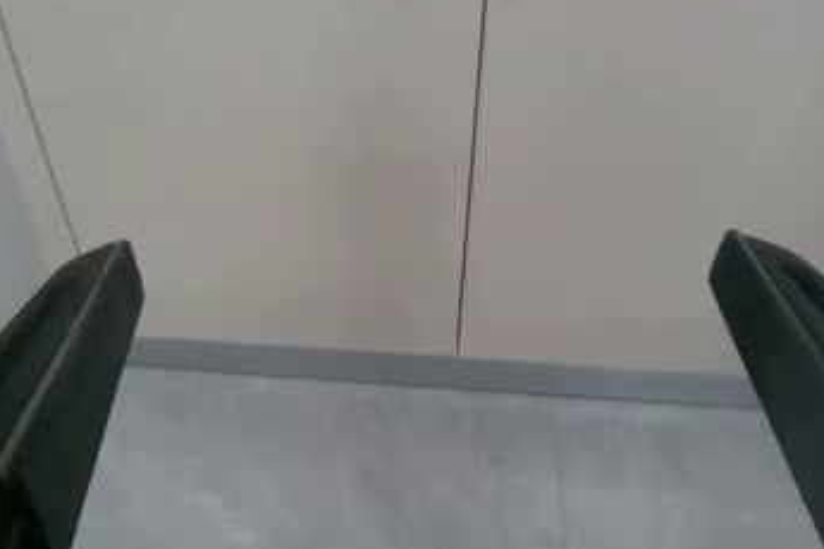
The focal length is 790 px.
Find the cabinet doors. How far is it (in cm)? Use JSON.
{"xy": [259, 75], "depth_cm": 66.7}
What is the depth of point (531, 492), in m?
0.893
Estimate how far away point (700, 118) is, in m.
0.656
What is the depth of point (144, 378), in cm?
100.1
